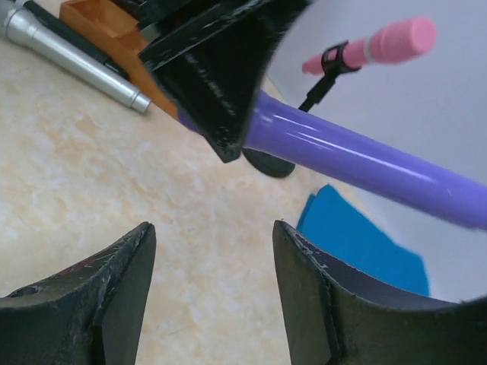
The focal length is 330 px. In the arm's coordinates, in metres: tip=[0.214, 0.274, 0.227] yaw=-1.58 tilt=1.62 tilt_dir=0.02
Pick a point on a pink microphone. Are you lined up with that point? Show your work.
Pink microphone: pixel (403, 41)
Spot straight below the gripper: (102, 355)
Error right in the image ≈ 0.185 m
Error up in the image ≈ 0.260 m
Image right, in the arm's axes = (cos(yaw), sin(yaw)) = (cos(-1.58), sin(-1.58)) = (-0.009, -1.000)
Image up, in the arm's axes = (-sin(yaw), cos(yaw)) = (1.000, -0.009)
Move = error right * image right + error up * image up = 0.185 * (-0.009, -1.000) + 0.260 * (1.000, -0.009) = (0.258, -0.187) m
New position = tip + move = (0.214, 0.274) + (0.258, -0.187) = (0.472, 0.087) m
Distance to move = sqrt(0.258^2 + (-0.187)^2) = 0.319 m
Lined up (within 0.02 m)? 0.319 >= 0.02, so no
